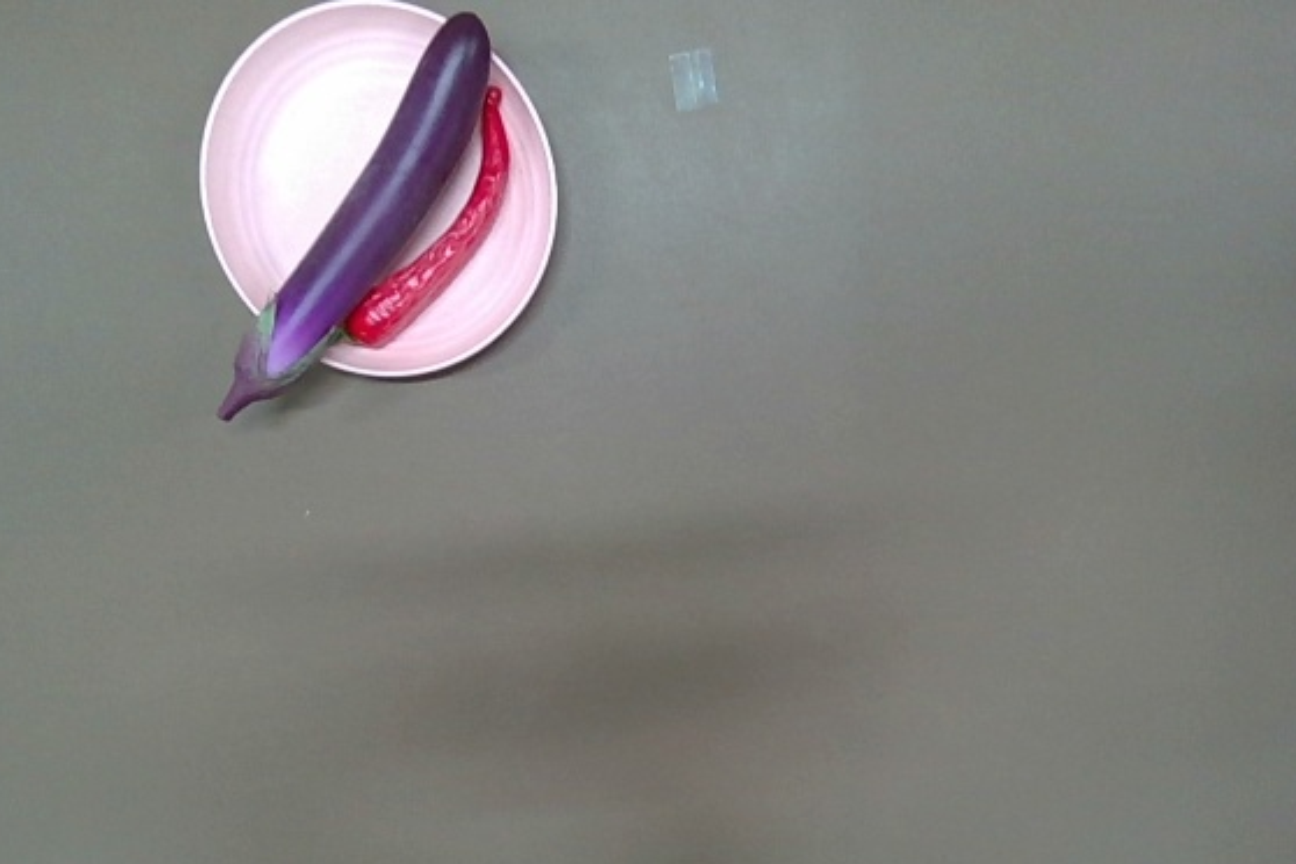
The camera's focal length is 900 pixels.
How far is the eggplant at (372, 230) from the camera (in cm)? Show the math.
True size ≈ 3.7 cm
Opposite edges: (338, 209), (400, 249)
Size in the image = √((400 - 338)² + (249 - 209)²) = 74 px
Depth = focal length · true size / size in the image = 900 · 3.7 / 74 = 45.0 cm
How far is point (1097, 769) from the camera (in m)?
0.64
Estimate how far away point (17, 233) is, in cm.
52.3
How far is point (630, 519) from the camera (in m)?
0.58
